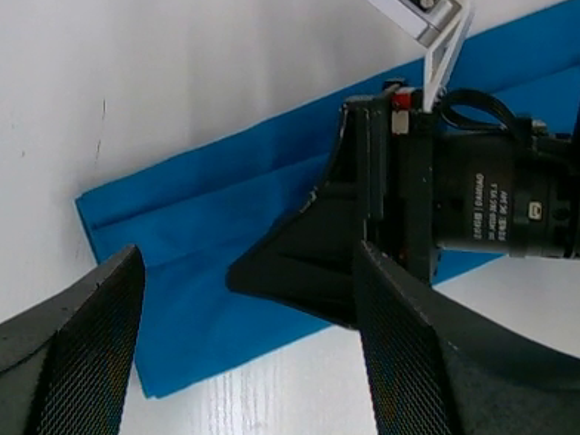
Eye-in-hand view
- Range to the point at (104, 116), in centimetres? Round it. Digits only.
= 35
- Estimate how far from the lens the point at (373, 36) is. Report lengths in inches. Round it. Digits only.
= 15
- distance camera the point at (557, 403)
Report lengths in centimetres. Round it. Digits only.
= 5
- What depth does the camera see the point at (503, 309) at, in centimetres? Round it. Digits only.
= 38
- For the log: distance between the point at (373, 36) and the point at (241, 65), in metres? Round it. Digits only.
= 0.09
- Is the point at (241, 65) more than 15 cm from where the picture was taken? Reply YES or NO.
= YES
